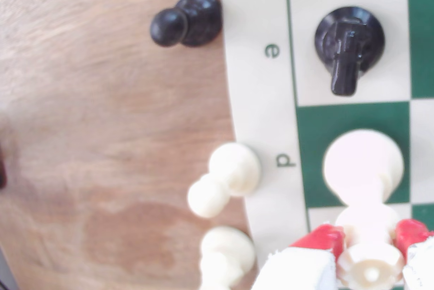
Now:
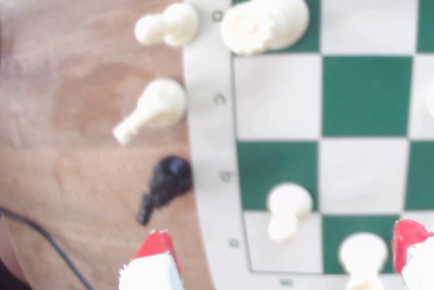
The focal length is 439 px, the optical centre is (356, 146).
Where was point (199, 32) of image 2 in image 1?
[262, 180]
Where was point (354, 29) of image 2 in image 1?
out of view
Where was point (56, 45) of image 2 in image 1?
[75, 173]
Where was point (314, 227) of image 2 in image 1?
out of view
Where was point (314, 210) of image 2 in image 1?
out of view
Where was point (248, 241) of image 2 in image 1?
out of view
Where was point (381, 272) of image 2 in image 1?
out of view
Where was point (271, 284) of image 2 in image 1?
out of view
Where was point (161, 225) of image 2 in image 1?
out of view
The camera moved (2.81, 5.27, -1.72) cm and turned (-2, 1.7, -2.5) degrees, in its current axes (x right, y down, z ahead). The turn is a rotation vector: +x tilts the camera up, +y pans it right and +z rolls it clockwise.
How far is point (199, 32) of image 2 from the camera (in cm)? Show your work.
Match in image 1: (262, 180)
Lens distortion: too large to triangulate
Depth ≈ 16.6 cm
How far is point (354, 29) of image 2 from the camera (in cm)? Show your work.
Match in image 1: out of view, so can't triangulate
Depth ≈ 16.8 cm
